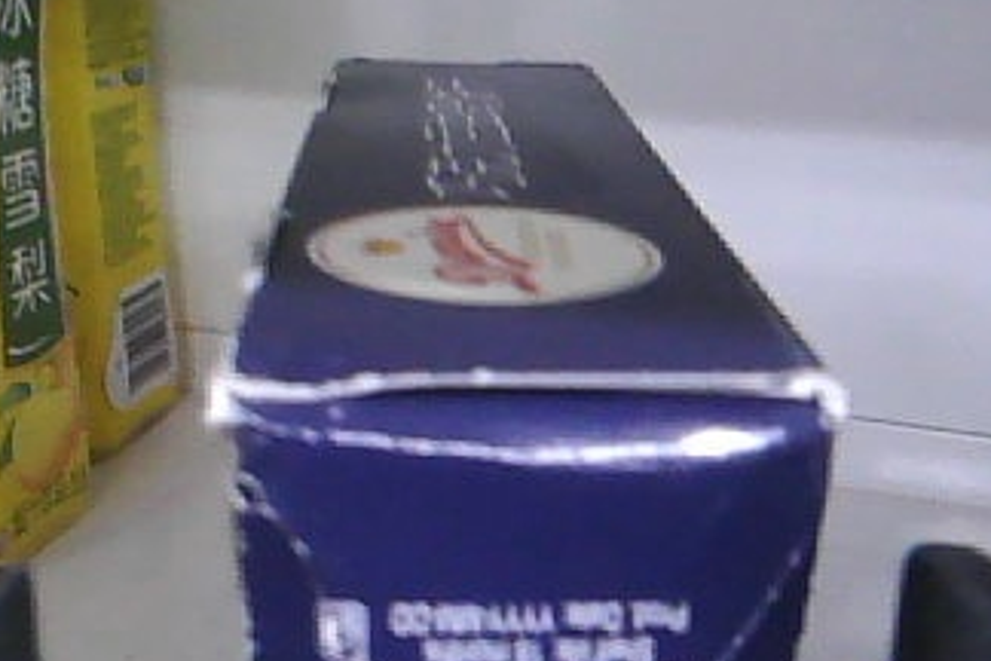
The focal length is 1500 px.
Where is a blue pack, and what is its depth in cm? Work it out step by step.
Location: (527, 420)
Endpoints: (240, 566), (809, 566)
Apparent span = 809 - 240 = 569 px
Real span ~ 3.9 cm
Distance = focal length * real span / apparent span = 1500 * 3.9 / 569 = 10.3 cm
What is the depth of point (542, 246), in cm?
13.5
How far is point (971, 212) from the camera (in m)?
0.357
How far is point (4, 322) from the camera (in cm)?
31.6
